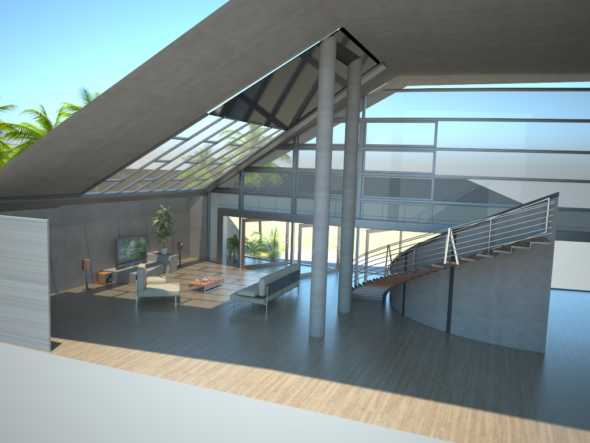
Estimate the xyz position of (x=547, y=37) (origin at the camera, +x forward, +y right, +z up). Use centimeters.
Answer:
(1164, 574, 419)

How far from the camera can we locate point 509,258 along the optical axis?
11.7m

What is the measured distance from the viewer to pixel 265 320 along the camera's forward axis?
1332 centimetres

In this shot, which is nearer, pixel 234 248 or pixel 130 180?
pixel 130 180

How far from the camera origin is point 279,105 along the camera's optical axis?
14.5 meters

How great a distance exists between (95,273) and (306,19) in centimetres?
1111

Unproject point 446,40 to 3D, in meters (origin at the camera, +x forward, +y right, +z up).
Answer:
(12.24, 3.62, 4.33)

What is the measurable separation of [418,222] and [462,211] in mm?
1475

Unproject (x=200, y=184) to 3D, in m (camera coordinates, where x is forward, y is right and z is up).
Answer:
(19.50, -3.59, 1.40)

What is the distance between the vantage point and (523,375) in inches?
403

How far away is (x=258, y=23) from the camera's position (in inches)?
374

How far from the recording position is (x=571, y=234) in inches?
629

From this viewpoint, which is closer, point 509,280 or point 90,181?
point 509,280

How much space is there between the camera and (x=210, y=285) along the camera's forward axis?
16231 millimetres

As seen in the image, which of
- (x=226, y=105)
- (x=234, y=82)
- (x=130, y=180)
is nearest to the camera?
(x=234, y=82)

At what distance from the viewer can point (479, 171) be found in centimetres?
1664

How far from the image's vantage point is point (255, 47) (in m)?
10.4

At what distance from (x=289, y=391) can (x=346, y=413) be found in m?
1.20

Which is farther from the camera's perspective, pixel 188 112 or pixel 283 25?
pixel 188 112

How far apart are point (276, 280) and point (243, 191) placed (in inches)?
245

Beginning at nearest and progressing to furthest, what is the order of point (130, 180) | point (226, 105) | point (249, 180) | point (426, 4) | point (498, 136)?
point (426, 4)
point (226, 105)
point (130, 180)
point (498, 136)
point (249, 180)

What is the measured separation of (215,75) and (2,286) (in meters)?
6.41

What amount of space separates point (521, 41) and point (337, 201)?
26.6 feet
